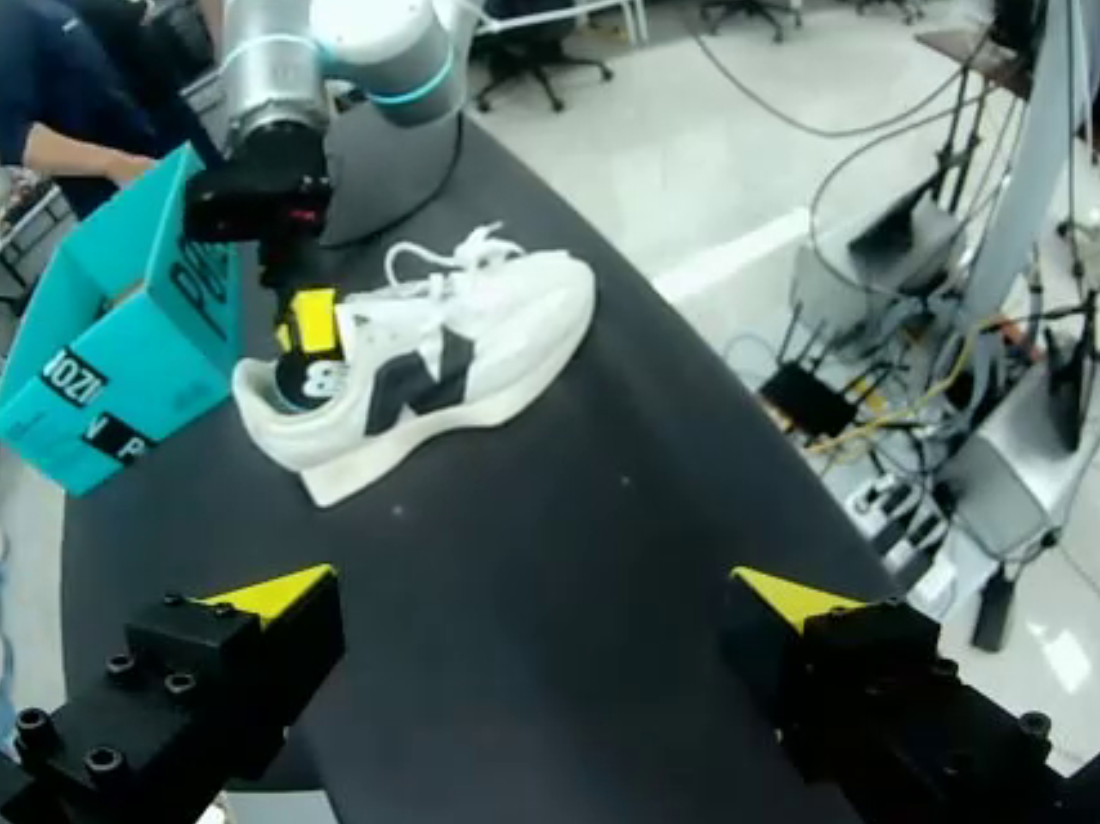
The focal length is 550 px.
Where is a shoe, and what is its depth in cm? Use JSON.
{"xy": [459, 348], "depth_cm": 38.0}
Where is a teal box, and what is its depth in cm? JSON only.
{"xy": [104, 379], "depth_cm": 40.1}
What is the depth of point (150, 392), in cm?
44.0
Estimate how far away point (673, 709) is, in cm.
26.4
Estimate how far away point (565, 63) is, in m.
2.47
